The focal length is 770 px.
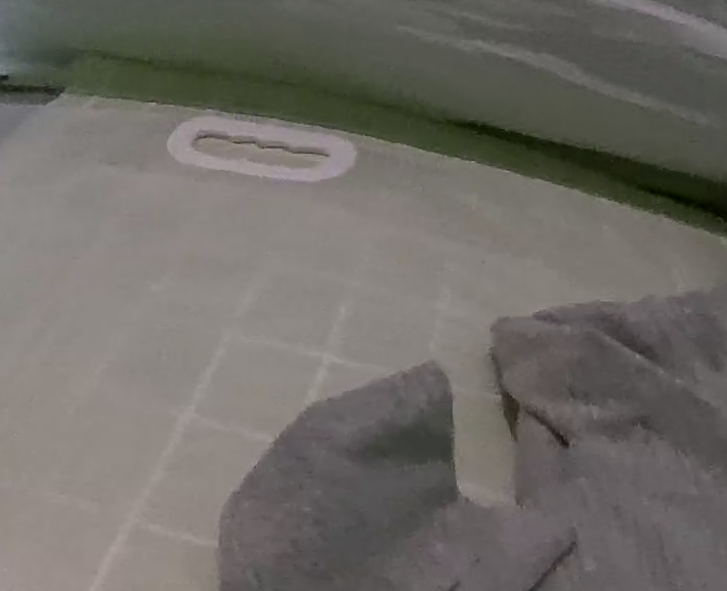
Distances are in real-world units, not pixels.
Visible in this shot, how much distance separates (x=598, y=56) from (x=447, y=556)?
27.7 cm

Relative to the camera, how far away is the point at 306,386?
10.57 inches

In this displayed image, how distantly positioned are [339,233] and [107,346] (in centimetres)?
12.2

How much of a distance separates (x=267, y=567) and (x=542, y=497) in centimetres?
9.2

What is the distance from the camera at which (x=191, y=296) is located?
30.1 centimetres

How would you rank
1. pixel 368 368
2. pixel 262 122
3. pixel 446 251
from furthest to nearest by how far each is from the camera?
pixel 262 122 > pixel 446 251 > pixel 368 368

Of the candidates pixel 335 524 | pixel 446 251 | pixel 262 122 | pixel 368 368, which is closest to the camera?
pixel 335 524

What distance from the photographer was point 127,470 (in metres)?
0.229

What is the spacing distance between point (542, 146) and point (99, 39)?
271 millimetres

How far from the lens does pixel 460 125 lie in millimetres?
443

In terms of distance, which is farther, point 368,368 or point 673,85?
point 673,85

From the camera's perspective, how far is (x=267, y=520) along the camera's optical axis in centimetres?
18.8

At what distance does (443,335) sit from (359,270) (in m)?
0.050

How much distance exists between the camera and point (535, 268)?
34.9cm

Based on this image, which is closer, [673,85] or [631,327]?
[631,327]

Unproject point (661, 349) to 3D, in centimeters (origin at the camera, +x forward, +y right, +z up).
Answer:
(28.7, 11.8, -1.8)

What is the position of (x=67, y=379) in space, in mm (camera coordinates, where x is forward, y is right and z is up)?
(257, -106, -27)

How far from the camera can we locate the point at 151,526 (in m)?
0.213

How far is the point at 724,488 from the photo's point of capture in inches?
9.02

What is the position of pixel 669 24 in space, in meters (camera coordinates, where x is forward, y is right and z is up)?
(0.350, 0.152, 0.143)

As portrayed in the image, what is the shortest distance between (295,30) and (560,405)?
0.260 m

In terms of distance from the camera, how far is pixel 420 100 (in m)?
0.421

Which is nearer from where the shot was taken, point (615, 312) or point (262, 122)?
point (615, 312)
